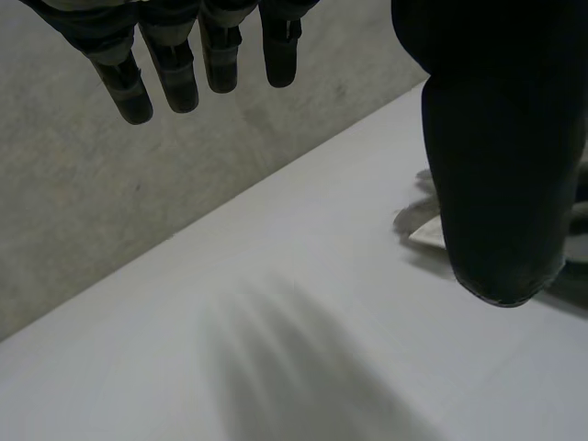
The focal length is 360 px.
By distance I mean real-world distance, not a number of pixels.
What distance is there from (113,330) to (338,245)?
0.285 m

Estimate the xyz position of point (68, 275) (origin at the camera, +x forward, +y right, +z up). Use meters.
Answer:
(0.584, -0.370, -0.084)

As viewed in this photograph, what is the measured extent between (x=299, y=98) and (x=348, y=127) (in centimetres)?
12.3

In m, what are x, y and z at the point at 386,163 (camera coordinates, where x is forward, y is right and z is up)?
(0.518, 0.131, 0.087)

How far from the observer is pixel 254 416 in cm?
23.3

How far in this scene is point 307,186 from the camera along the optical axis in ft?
1.842

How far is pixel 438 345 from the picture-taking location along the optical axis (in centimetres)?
21.9

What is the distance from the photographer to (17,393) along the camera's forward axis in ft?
1.307

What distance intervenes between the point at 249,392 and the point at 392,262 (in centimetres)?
15.5

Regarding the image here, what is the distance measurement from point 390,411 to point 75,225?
560 millimetres

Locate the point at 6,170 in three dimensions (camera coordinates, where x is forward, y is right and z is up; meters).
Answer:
(0.518, -0.418, 0.077)

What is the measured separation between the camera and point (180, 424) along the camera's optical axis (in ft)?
0.840

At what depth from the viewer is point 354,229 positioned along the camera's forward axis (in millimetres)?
389

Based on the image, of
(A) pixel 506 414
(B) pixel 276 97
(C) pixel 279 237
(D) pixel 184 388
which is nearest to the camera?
(A) pixel 506 414

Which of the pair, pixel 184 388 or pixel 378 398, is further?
pixel 184 388

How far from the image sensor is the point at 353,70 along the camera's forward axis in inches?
28.41

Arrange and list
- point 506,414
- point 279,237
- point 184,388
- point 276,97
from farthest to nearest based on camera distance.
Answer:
1. point 276,97
2. point 279,237
3. point 184,388
4. point 506,414

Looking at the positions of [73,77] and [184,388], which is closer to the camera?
[184,388]

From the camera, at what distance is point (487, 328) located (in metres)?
0.214

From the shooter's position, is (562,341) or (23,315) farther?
(23,315)

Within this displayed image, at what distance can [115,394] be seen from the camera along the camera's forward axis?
31.8 centimetres

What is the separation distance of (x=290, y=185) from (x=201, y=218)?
0.588 ft

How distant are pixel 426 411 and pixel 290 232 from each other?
0.927ft
